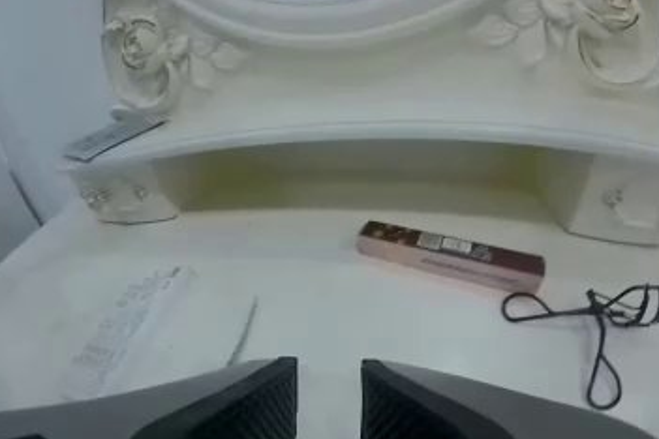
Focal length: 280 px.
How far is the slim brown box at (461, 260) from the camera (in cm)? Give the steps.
Actual span ≈ 12.8 cm
Opposite edges: (357, 237), (544, 279)
Span in the image = √((544 − 357)² + (279 − 237)²) = 192 px
Distance = focal length × actual span ÷ span in the image = 280 × 12.8 ÷ 192 = 18.7 cm
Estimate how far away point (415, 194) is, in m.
0.28
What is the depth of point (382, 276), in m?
0.19
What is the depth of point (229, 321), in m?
0.17
